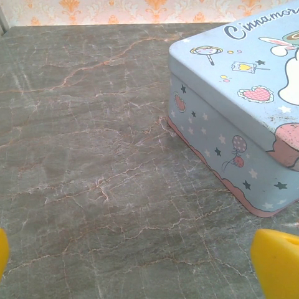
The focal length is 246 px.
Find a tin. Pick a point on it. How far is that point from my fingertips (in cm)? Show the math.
Where the fingertips would meet: pixel (129, 240), depth ≈ 9.4 cm
Tin: pixel (241, 106), depth ≈ 13.8 cm
Ahead = object depth - fingertip depth = 13.8 - 9.4 = 4.4 cm
Right of the fingertips ≈ 6.4 cm
Down from the fingertips ≈ -5.9 cm
Straight-line distance = √(ahead² + right² + down²) = √(4.4² + 6.4² + (-5.9)²) = 9.8 cm
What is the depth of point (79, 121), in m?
0.25
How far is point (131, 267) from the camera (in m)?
0.16
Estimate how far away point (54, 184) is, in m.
0.20
